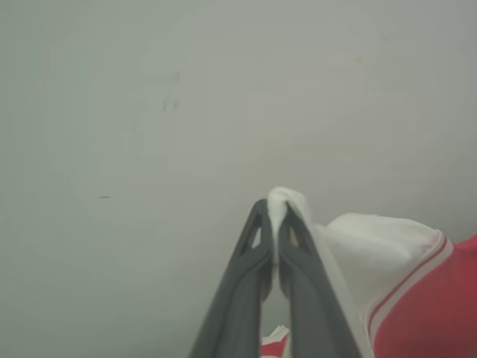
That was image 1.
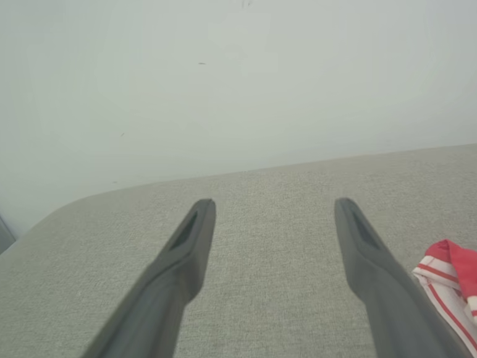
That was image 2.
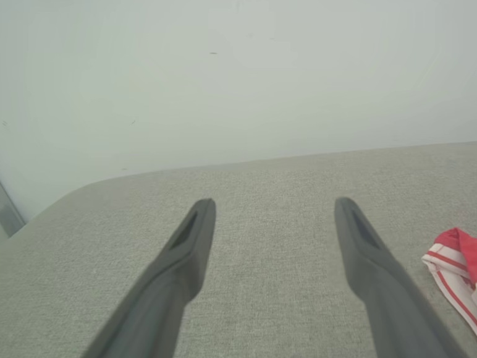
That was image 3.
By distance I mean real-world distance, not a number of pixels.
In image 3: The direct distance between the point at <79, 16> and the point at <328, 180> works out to 23.4 in.
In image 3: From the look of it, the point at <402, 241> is 10.4 in from the camera.
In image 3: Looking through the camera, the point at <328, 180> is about 15.5 in away.
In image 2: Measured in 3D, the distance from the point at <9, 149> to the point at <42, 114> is 5.4 in.
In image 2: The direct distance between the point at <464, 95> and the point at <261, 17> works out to 18.1 in.
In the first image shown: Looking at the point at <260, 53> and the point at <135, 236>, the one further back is the point at <135, 236>.
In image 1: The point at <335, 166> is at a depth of 17.7 in.
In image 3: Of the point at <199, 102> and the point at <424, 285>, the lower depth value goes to the point at <424, 285>.
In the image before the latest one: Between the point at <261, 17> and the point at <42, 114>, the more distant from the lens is the point at <42, 114>.
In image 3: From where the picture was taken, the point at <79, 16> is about 25.3 in away.
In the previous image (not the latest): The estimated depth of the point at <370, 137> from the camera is 25.7 in.
